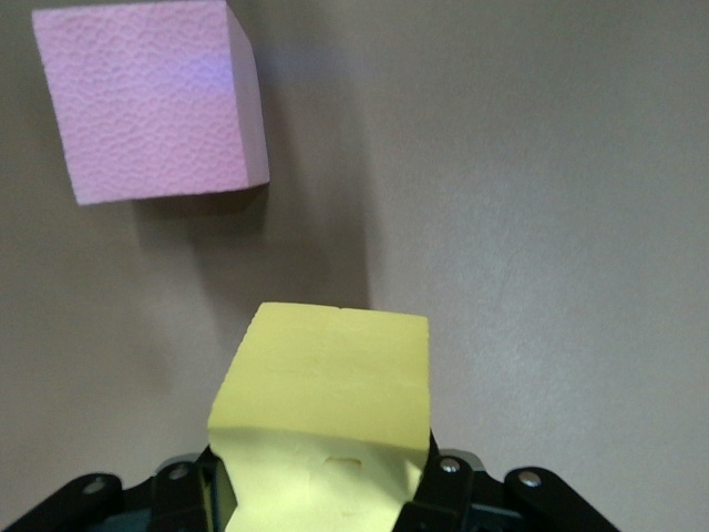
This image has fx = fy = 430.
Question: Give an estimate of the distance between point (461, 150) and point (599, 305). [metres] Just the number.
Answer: 0.108

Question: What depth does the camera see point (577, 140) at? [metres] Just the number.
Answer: 0.199

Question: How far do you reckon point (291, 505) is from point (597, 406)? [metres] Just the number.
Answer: 0.189

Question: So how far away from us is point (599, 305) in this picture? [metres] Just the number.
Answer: 0.220

